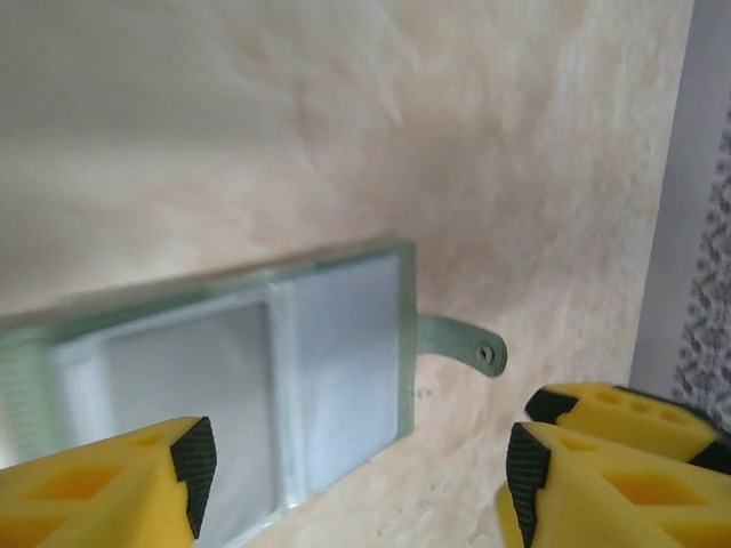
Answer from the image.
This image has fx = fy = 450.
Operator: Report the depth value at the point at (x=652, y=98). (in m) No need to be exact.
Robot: Looks like 0.43 meters.
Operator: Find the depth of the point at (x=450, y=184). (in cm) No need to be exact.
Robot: Roughly 23 centimeters from the viewpoint.
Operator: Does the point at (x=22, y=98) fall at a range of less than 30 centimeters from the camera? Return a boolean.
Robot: true
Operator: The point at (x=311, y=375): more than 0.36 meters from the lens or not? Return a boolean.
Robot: false
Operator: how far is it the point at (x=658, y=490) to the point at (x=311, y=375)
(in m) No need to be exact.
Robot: About 0.12 meters.
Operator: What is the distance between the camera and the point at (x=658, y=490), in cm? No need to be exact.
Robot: Somewhere near 7 centimeters.
